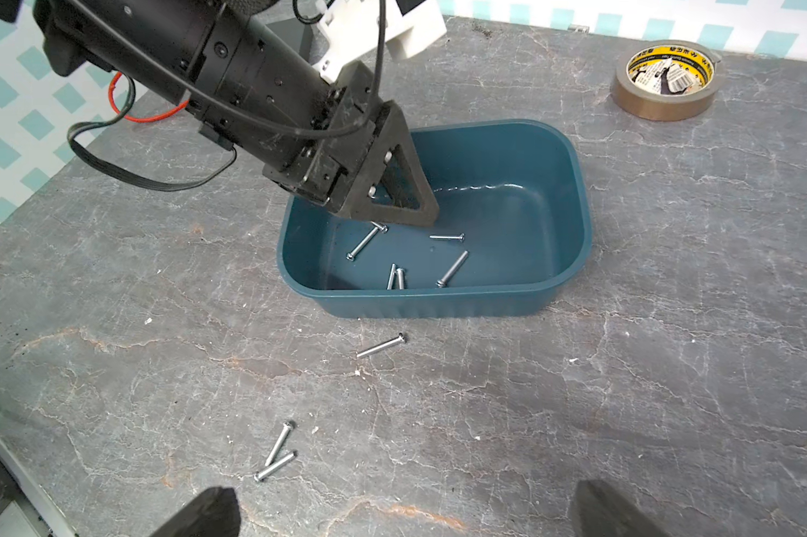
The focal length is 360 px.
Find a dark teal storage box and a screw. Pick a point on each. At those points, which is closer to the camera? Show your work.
Dark teal storage box: pixel (504, 171), depth ≈ 36.8 cm
Screw: pixel (399, 339), depth ≈ 31.7 cm
Comparison: 31.7 < 36.8
Closer to the camera: screw
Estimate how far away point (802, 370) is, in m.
0.259
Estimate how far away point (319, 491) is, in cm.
27.7
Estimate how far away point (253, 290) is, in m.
0.375
